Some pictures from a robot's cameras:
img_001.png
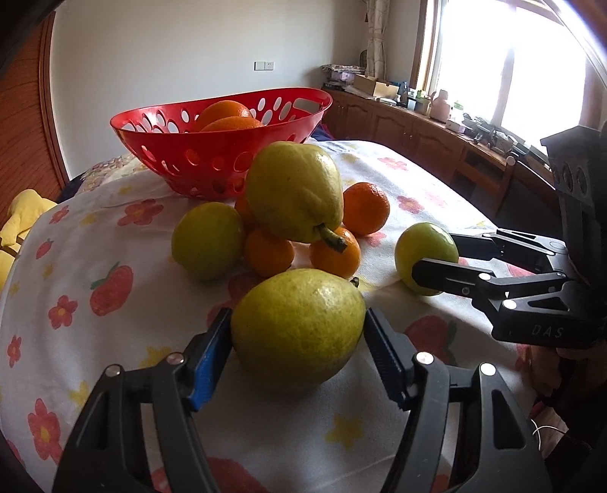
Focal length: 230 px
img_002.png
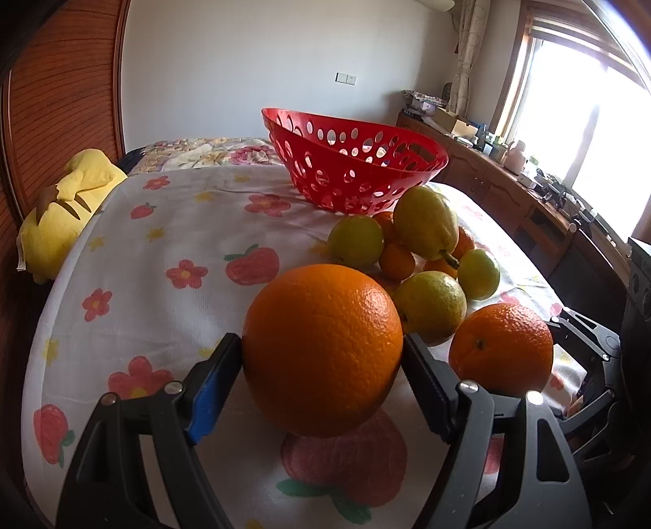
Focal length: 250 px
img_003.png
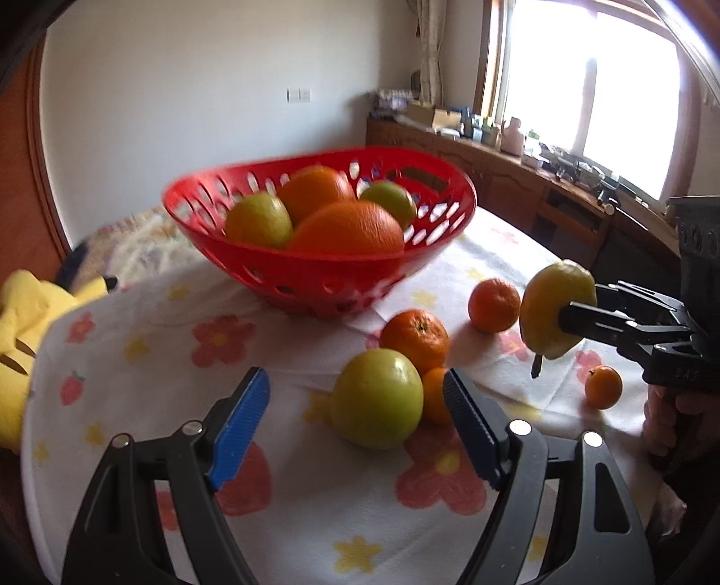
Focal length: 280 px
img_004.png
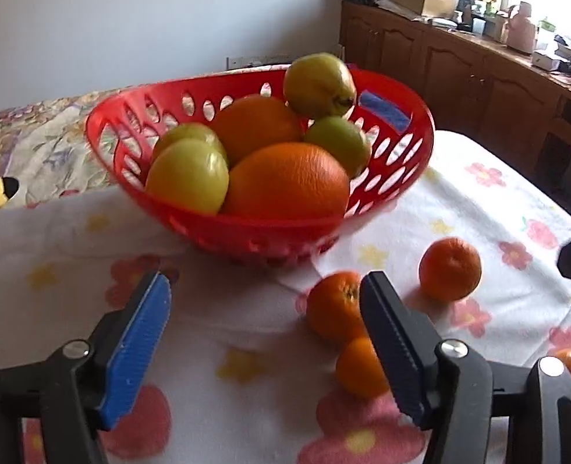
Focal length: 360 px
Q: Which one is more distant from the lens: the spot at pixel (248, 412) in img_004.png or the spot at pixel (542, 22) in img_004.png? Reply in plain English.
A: Looking at the spot at pixel (248, 412) in img_004.png and the spot at pixel (542, 22) in img_004.png, the one further back is the spot at pixel (542, 22) in img_004.png.
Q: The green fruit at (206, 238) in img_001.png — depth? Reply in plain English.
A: The green fruit at (206, 238) in img_001.png is at a depth of 13.3 centimetres.
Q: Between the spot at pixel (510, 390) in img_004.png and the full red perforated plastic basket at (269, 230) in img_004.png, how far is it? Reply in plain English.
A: From the full red perforated plastic basket at (269, 230) in img_004.png to the spot at pixel (510, 390) in img_004.png it is 11.9 centimetres.
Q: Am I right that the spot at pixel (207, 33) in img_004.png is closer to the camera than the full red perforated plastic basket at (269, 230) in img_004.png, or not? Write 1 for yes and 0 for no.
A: 0
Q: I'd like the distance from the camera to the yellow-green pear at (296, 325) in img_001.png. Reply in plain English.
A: From where the picture was taken, the yellow-green pear at (296, 325) in img_001.png is about 8.0 centimetres away.
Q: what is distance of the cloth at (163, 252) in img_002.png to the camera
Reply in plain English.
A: The cloth at (163, 252) in img_002.png is at a depth of 19.9 centimetres.
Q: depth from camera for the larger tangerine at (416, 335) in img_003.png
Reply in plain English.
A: In camera coordinates, the larger tangerine at (416, 335) in img_003.png has a depth of 15.8 centimetres.
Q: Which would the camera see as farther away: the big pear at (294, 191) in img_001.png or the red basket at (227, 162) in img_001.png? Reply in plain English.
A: Of the two, the big pear at (294, 191) in img_001.png and the red basket at (227, 162) in img_001.png, the farther is the red basket.
